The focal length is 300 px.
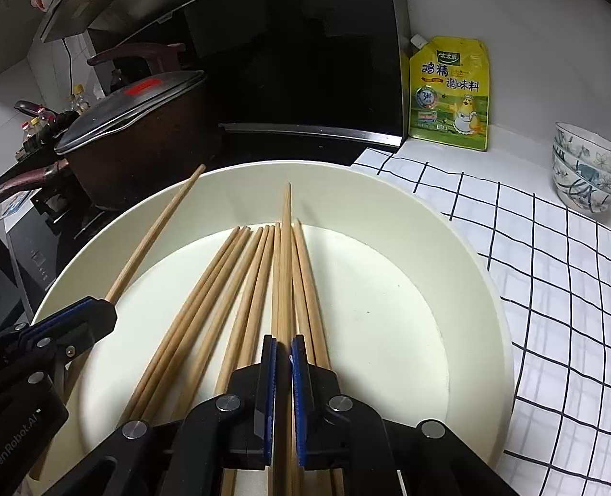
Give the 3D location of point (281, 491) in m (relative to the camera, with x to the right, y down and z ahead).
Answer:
(-0.007, 0.088, 0.080)

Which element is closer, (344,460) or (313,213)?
(344,460)

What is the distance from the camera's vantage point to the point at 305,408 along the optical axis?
72mm

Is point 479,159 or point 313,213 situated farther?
point 479,159

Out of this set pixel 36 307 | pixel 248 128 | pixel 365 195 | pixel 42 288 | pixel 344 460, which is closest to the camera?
pixel 344 460

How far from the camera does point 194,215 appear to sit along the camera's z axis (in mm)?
245

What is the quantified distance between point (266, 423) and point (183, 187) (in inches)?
7.23

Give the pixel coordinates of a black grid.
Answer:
(568,287)

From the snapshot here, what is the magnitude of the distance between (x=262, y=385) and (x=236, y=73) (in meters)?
0.54

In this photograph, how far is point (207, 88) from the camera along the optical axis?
27.1cm

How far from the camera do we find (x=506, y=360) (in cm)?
9.2

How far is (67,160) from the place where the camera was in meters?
0.23

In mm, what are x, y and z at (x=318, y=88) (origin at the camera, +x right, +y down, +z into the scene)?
(25, -252, 417)

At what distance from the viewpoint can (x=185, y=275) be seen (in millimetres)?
228

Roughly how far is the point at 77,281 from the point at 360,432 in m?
0.23

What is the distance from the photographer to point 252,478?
0.378ft

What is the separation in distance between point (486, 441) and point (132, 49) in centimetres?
42.0

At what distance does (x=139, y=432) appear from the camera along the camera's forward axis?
55 mm
